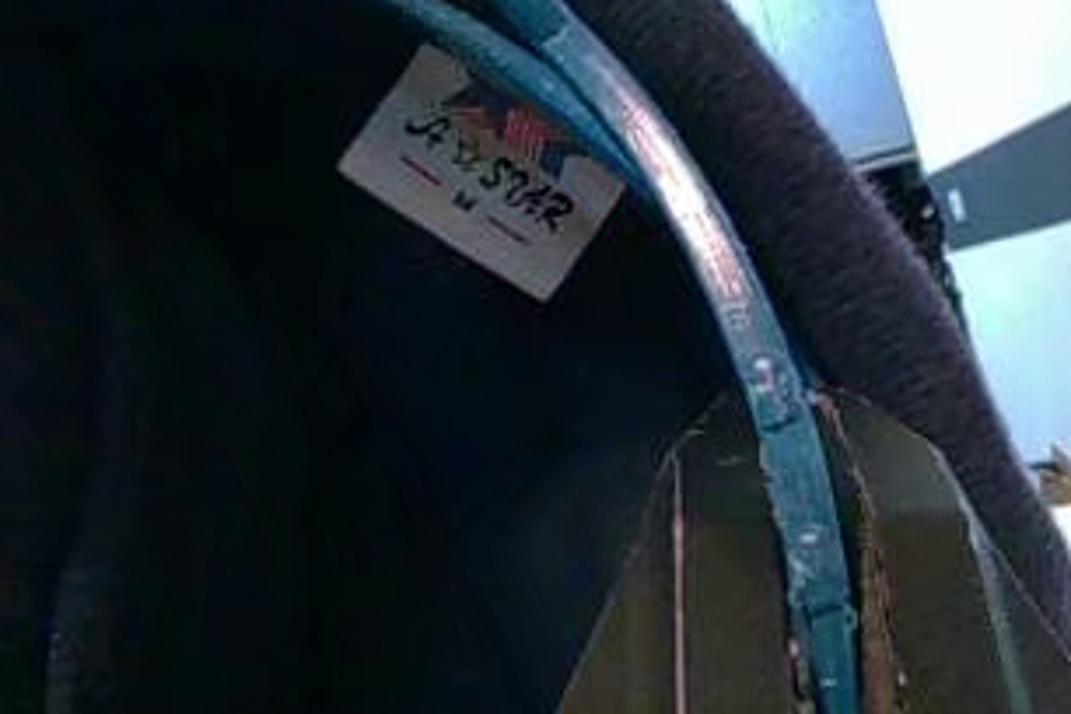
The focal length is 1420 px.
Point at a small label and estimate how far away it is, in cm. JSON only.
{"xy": [481, 173], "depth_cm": 13.6}
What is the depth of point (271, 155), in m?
0.138
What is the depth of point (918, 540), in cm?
7.8
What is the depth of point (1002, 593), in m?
0.075
